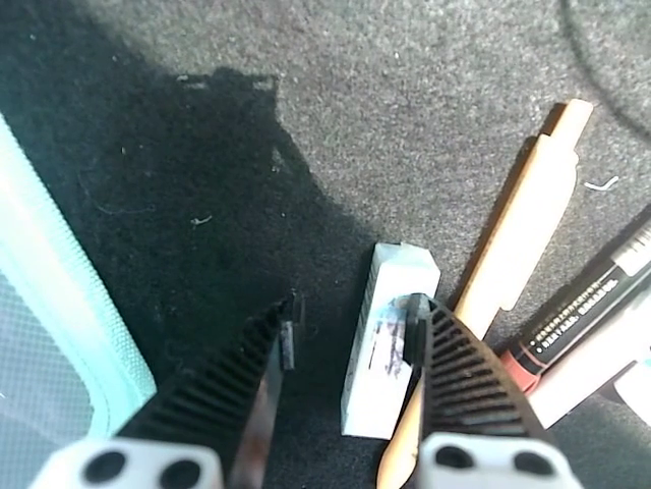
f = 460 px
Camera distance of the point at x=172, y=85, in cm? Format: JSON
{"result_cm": 12.1}
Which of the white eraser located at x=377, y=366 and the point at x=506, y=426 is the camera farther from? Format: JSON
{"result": "white eraser located at x=377, y=366"}
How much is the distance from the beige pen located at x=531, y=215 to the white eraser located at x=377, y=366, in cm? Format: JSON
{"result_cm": 6.5}
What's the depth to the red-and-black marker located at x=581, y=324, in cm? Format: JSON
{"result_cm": 14.4}
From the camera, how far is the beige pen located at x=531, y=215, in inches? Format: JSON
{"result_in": 5.1}
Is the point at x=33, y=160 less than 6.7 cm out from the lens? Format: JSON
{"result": false}
